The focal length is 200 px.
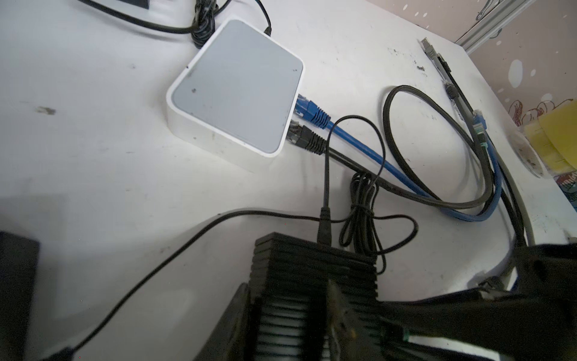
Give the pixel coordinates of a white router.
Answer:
(237, 90)

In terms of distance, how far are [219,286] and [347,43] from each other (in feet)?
0.982

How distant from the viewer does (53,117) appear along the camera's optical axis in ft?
0.329

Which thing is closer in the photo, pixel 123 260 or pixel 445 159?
pixel 123 260

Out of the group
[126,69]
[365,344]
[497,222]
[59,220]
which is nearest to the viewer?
[365,344]

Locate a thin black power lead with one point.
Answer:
(325, 228)

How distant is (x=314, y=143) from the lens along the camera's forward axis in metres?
0.155

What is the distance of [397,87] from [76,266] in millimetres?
332

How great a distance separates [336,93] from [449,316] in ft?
0.617

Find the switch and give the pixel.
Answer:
(312, 274)

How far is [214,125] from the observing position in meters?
0.114

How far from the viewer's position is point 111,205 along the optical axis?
0.318ft

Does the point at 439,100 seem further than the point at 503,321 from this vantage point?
Yes

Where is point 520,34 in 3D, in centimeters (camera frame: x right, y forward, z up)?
(59.8, 51.8, 34.0)

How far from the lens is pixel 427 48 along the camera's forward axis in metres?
0.402

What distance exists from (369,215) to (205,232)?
112mm

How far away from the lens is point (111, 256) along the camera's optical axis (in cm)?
9.0

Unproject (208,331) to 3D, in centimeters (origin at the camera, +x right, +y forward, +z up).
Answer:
(-3.7, 9.4, -6.7)

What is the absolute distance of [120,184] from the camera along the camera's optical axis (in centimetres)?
10.1

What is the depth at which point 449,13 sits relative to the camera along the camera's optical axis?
1.676 ft
